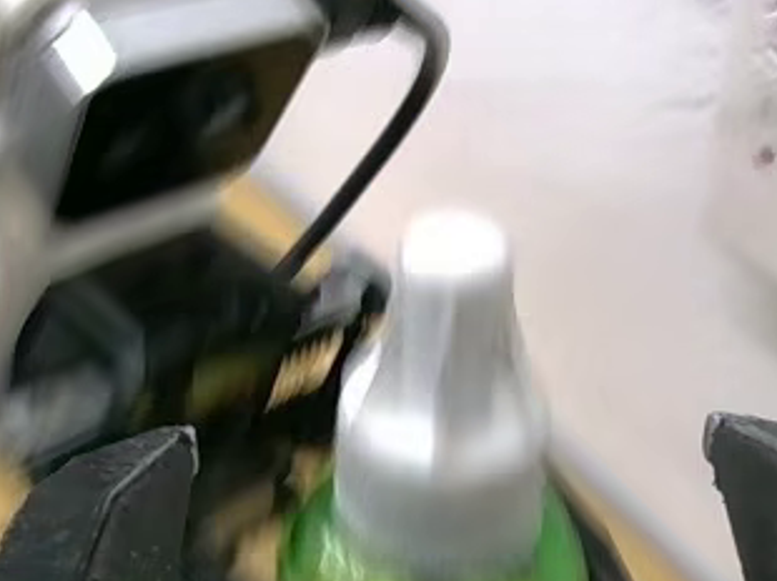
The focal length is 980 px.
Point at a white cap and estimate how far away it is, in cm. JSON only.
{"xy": [439, 409], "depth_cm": 11.3}
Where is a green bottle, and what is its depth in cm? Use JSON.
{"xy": [429, 577], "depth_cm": 12.4}
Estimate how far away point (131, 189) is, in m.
0.154
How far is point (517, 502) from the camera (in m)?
0.123
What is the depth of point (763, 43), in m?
0.245
